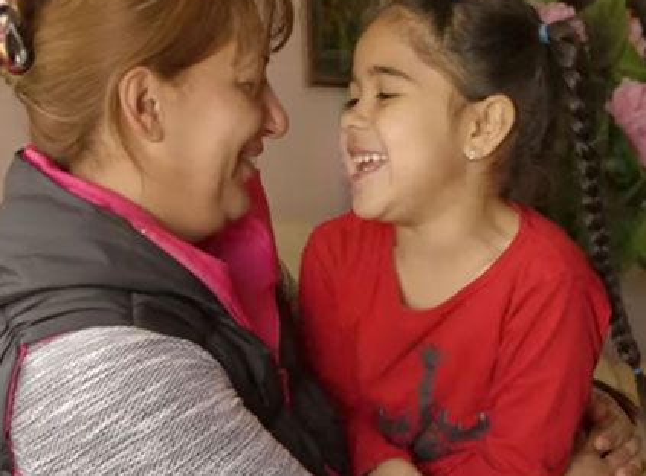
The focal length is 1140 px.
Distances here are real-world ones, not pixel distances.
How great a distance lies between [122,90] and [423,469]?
1.84 ft

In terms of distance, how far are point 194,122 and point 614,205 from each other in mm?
1469

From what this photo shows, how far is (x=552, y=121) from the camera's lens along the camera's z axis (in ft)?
4.72

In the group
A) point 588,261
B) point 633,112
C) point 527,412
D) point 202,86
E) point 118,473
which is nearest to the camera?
point 118,473

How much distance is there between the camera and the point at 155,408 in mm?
850

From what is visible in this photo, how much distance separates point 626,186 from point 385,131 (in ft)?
3.68

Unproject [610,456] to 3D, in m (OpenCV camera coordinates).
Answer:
(0.33, 0.25, 1.30)

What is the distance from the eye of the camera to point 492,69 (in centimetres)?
136

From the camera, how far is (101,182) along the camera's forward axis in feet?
3.28

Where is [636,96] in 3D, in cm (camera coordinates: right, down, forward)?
(61, -28, 225)

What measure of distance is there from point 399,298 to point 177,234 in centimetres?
38

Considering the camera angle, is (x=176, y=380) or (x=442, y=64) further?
(x=442, y=64)

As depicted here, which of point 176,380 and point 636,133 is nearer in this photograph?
point 176,380

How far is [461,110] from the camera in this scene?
135 cm

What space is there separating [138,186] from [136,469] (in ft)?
0.88

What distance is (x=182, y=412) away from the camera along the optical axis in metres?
0.86

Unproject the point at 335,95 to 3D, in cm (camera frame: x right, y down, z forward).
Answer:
(3, -30, 243)

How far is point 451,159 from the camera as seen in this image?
1334 millimetres

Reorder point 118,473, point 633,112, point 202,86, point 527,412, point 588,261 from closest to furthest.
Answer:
point 118,473 → point 202,86 → point 527,412 → point 588,261 → point 633,112

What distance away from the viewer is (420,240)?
1369mm

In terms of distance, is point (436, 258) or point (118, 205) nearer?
point (118, 205)

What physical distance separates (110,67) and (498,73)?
1.85 ft

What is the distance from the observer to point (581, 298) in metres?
1.27
